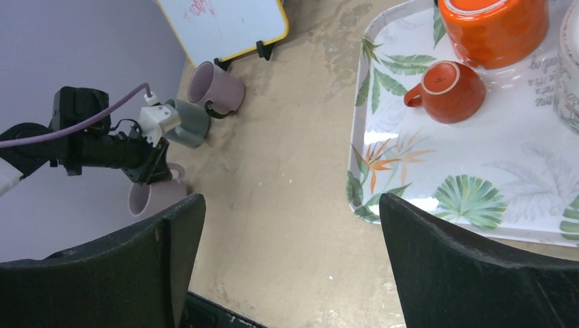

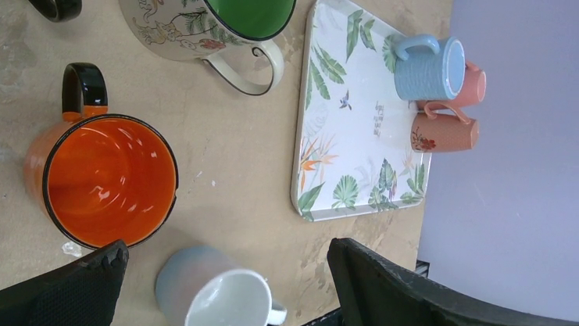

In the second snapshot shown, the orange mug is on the left.
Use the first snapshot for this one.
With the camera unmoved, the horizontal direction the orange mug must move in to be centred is left.
